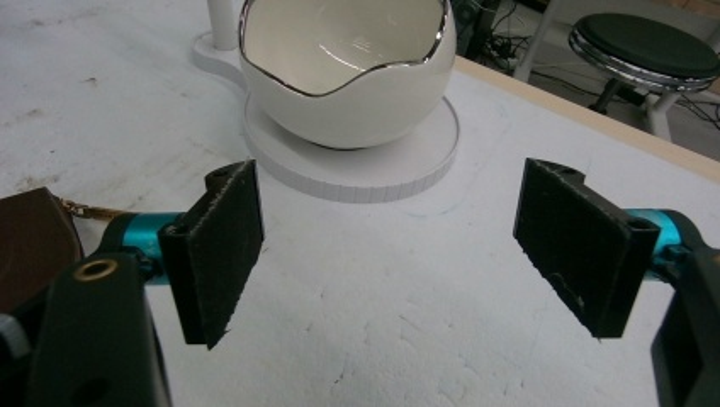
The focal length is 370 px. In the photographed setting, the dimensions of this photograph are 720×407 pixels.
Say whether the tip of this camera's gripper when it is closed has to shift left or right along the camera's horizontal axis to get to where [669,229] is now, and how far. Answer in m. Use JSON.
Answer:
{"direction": "right", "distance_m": 0.060}

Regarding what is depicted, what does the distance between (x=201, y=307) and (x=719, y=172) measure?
0.419 metres

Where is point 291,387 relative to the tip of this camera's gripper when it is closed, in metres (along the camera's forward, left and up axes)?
(0.051, 0.039, -0.076)

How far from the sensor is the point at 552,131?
12.68 inches

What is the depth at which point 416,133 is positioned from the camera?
10.91 inches

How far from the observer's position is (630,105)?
1.697 meters

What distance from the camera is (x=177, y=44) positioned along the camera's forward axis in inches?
13.67

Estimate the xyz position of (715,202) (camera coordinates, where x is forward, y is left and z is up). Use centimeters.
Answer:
(28.5, -27.6, 0.0)

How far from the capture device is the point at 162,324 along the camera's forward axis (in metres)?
0.174

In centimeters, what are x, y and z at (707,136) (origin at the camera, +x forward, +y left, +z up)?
(154.7, -146.6, 28.1)

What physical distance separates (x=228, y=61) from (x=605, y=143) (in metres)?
0.333

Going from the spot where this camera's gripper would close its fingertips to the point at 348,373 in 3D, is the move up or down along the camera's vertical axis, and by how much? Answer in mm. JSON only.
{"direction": "down", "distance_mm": 73}

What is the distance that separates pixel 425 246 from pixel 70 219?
19.1 centimetres

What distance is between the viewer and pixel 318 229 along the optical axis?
0.222 meters

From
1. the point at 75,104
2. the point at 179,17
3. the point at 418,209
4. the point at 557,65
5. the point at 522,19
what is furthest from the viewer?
the point at 522,19

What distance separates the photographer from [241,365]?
6.57 inches

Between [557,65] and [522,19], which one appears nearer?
[557,65]

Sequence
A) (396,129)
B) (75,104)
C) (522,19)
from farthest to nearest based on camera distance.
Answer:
(522,19) → (75,104) → (396,129)

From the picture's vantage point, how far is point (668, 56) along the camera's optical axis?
78.4 cm

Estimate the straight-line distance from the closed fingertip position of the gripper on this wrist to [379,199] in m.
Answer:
0.129

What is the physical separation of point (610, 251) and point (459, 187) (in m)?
0.188

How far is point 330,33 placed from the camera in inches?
10.67

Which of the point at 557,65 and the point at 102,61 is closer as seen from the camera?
the point at 102,61

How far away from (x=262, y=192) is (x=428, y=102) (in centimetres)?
11.8

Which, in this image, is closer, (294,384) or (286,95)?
(294,384)

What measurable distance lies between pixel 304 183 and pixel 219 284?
15.8 centimetres

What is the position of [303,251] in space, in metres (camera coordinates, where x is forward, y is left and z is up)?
(0.211, 0.032, -0.028)
